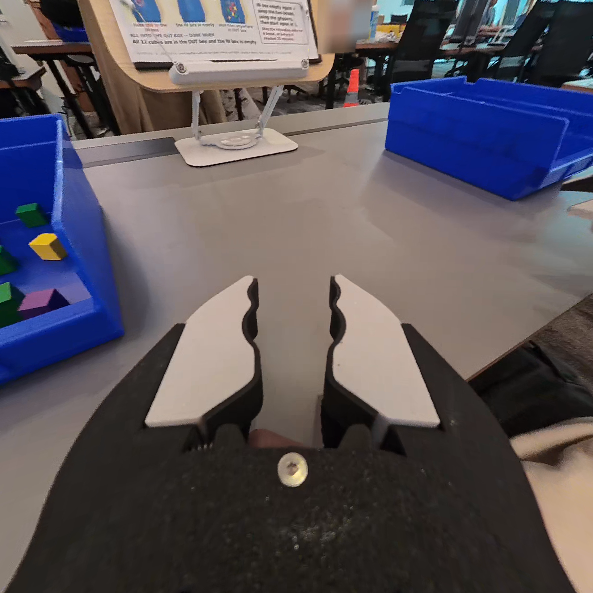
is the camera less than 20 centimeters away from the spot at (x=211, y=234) No.
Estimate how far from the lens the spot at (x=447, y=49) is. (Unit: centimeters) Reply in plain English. From where the picture was taken, the spot at (x=447, y=49) is about 255.7 centimeters away.
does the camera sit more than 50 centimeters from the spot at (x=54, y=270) No.
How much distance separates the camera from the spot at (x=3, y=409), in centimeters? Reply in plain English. In this image, the depth of the spot at (x=3, y=409) is roughly 16.6 centimeters.
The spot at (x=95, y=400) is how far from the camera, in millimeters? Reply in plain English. Looking through the camera, the spot at (x=95, y=400) is about 171 millimeters away.
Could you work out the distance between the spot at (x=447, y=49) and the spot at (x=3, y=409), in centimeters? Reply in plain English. Taking depth into account, the spot at (x=447, y=49) and the spot at (x=3, y=409) are 394.6 centimeters apart.
